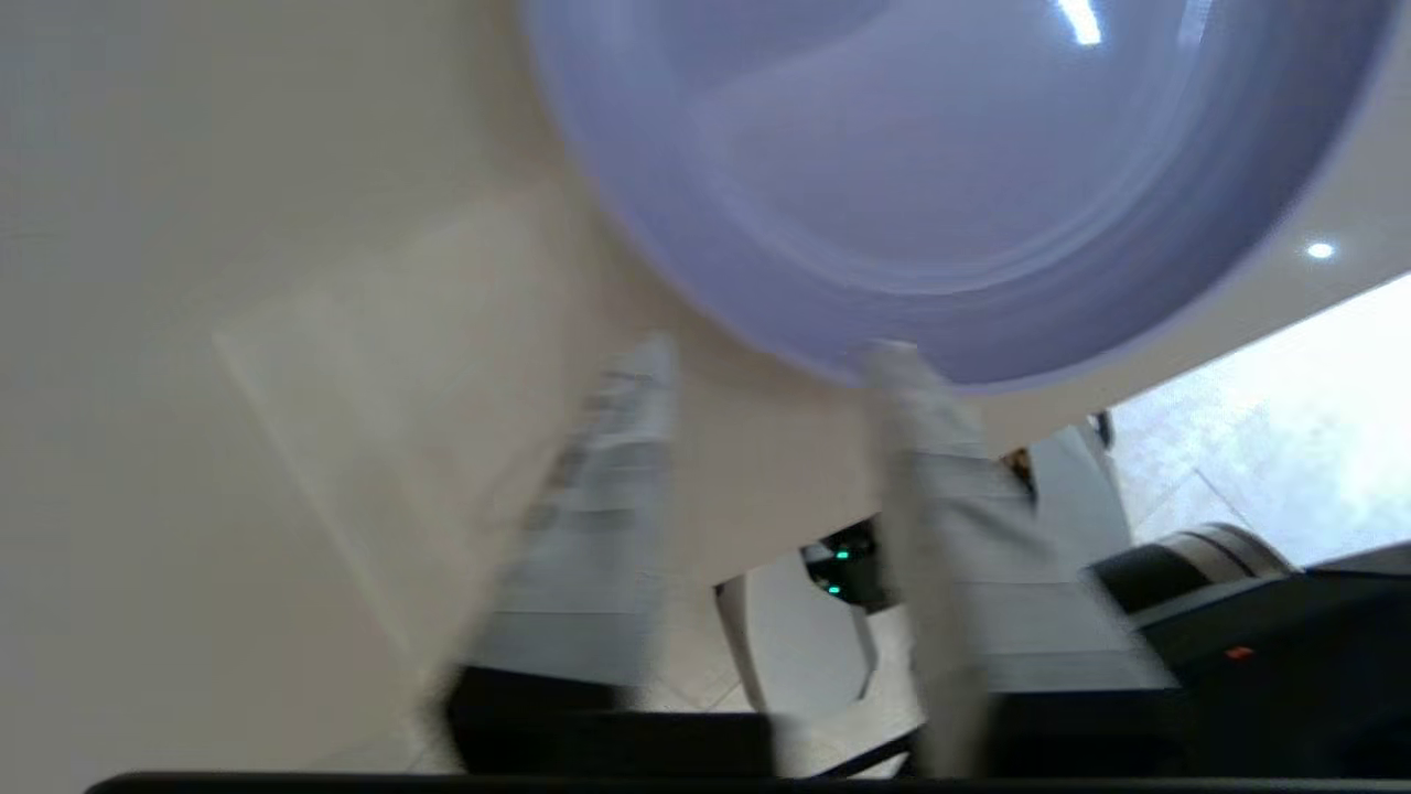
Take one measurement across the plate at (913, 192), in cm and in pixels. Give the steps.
True size ≈ 16.9 cm
Endpoints: (599, 192), (1302, 192)
Apparent size = 1302 − 599 = 703 px
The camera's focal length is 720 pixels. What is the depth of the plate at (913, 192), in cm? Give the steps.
Depth = focal length × true size / apparent size = 720 × 16.9 / 703 = 17.3 cm
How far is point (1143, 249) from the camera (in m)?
0.188
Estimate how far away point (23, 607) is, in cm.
19.9
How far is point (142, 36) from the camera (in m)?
0.170
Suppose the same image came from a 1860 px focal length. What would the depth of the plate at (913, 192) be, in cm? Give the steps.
Depth = focal length × true size / apparent size = 1860 × 16.9 / 703 = 44.7 cm
